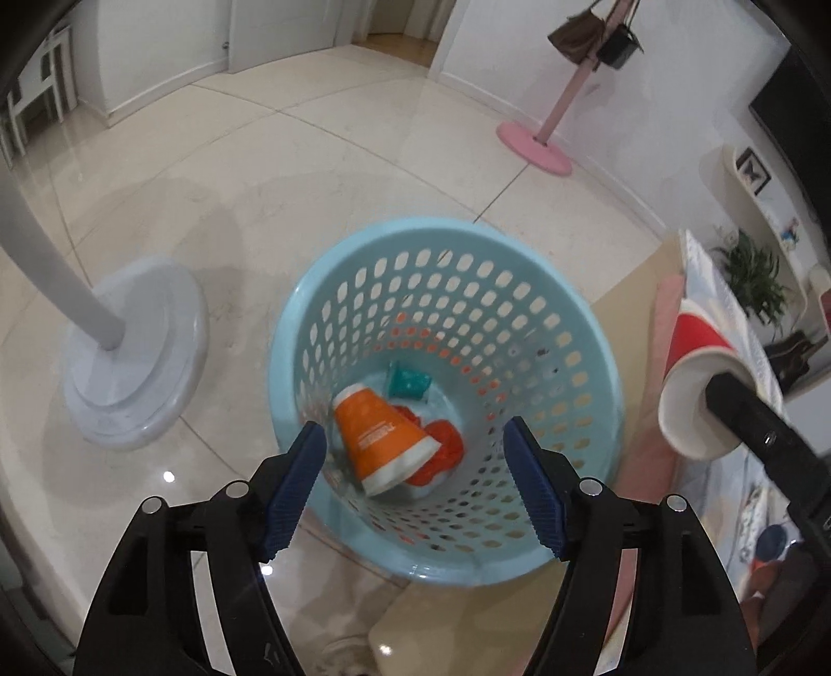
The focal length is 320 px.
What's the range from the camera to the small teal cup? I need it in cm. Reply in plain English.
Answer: The camera is 42.4 cm from the small teal cup.
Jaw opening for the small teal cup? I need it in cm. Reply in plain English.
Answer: My estimate is 6.0 cm.
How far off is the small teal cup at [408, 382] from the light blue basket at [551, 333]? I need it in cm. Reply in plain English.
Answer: Around 20.4 cm.
